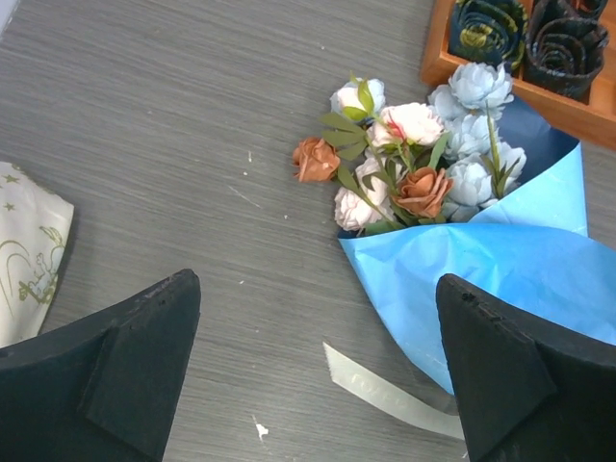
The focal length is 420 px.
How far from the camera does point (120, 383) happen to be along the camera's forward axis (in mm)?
93

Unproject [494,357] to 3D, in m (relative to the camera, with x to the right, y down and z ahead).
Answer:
(0.044, 0.030, 0.097)

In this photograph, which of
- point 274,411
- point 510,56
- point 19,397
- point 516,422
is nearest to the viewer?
point 19,397

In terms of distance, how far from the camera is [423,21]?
0.464 meters

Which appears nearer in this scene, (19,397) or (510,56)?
(19,397)

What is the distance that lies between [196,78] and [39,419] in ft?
1.283

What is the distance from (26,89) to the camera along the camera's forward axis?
38.3cm

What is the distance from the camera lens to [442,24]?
422mm

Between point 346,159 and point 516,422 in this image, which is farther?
point 346,159

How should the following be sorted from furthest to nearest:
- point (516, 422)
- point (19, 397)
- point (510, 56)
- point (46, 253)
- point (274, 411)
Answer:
point (510, 56) > point (274, 411) > point (46, 253) > point (516, 422) > point (19, 397)

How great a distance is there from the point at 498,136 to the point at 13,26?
0.473 meters

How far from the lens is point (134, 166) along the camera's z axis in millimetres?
383

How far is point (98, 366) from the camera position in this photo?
0.084m

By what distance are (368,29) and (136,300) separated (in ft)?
1.398

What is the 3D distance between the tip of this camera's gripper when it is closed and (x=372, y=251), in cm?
20.9

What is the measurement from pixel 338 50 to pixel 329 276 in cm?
23.9

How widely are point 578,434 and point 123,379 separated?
0.296 feet

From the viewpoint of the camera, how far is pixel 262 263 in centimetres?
38.3

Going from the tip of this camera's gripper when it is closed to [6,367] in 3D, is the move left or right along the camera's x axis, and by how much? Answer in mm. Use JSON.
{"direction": "left", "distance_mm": 50}

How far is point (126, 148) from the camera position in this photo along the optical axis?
15.17 inches

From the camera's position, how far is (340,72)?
0.434 meters

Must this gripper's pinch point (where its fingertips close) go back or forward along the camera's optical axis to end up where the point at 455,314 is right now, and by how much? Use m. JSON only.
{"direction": "back", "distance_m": 0.024}

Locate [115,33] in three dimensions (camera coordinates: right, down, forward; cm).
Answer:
(-18.5, -19.1, 40.6)

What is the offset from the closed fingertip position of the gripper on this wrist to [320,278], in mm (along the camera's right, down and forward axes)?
(10, 26, 240)

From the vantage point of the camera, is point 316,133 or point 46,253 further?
point 316,133

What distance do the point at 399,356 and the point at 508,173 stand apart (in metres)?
0.193

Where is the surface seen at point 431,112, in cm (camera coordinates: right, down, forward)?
(11.3, -10.8, 37.5)
